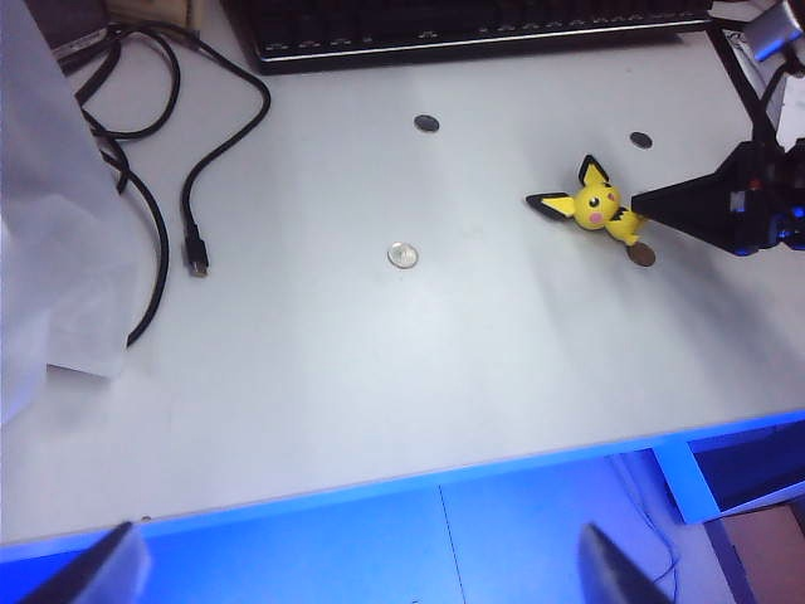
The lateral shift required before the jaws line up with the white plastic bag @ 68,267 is 0.155 metres left.
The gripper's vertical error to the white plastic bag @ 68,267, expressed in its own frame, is 0.037 metres down.
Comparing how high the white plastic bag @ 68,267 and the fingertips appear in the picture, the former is higher.
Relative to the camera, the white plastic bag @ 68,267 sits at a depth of 0.271 metres.
